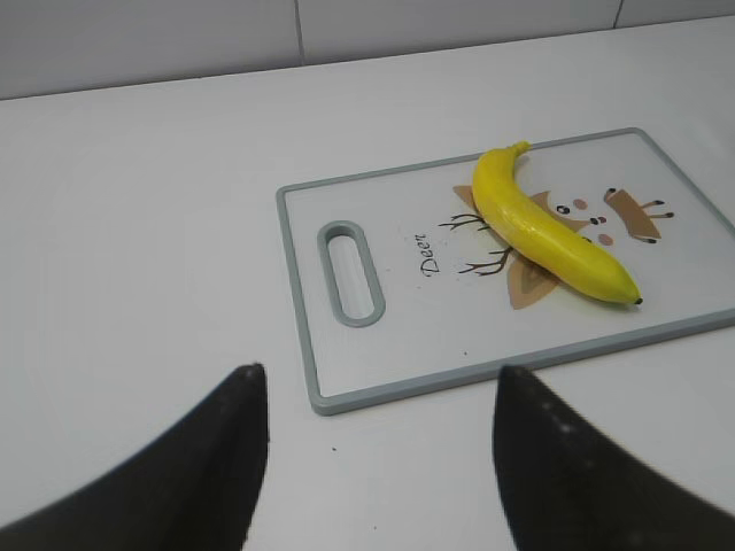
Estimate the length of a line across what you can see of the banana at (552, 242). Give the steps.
True span ≈ 16.0 cm
Edges: (484, 153), (597, 300)
Span in pixels = √((597 − 484)² + (300 − 153)²) = 185 px
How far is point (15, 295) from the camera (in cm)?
45.0
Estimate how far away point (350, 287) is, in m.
0.446
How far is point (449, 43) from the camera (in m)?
0.693
